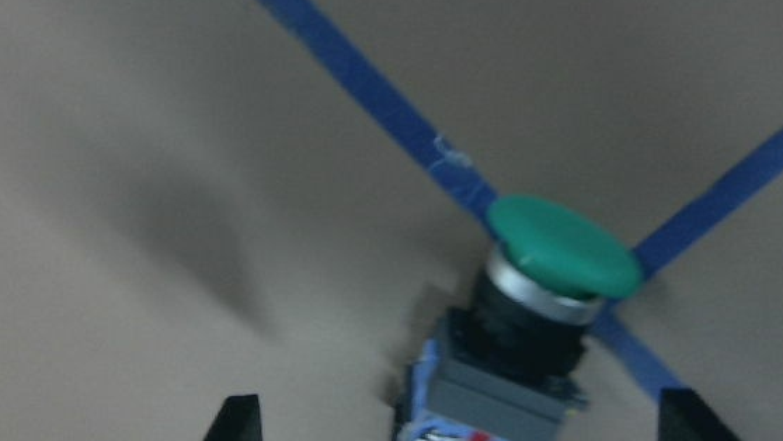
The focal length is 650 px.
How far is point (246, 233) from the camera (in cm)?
18.1
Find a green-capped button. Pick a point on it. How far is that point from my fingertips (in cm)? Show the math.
Where the fingertips would meet: at (454, 407), depth ≈ 16.0 cm
Green-capped button: at (560, 249), depth ≈ 14.3 cm
Ahead = object depth − fingertip depth = 14.3 − 16.0 = -1.7 cm
Right of the fingertips ≈ 2.2 cm
Down from the fingertips ≈ -4.1 cm
Distance = √(ahead² + right² + down²) = √((-1.7)² + 2.2² + (-4.1)²) = 5.0 cm
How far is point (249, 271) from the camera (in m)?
0.184
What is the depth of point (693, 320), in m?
0.184
